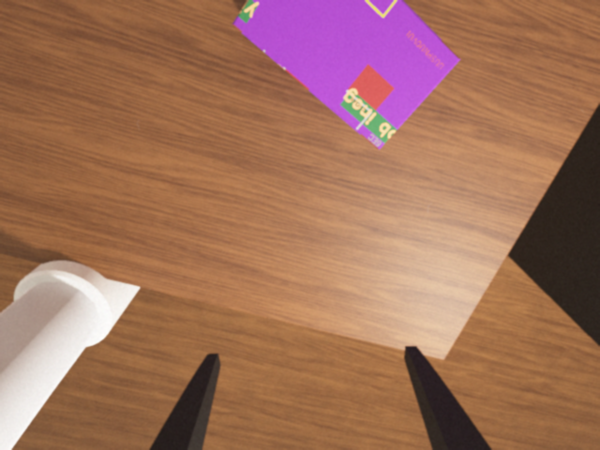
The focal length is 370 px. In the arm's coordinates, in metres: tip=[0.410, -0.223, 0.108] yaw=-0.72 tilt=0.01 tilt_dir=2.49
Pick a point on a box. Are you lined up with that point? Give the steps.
Box: at (352, 56)
Spot straight below the gripper: (307, 181)
Offset right in the picture: about 0.025 m
Offset up in the picture: about 0.095 m
Picture right, in the arm's axes = (cos(yaw), sin(yaw)) = (cos(-0.72), sin(-0.72)) = (0.752, -0.659)
Picture up, in the arm's axes = (-sin(yaw), cos(yaw)) = (0.659, 0.752)
Move = offset right * picture right + offset up * picture up = 0.025 * (0.752, -0.659) + 0.095 * (0.659, 0.752) = (0.081, 0.055) m
Goal = tip + move = (0.410, -0.223) + (0.081, 0.055) = (0.491, -0.168) m
Length of the move = sqrt(0.081^2 + 0.055^2) = 0.098 m
Lined up (within 0.02 m)? 0.098 >= 0.02, so no
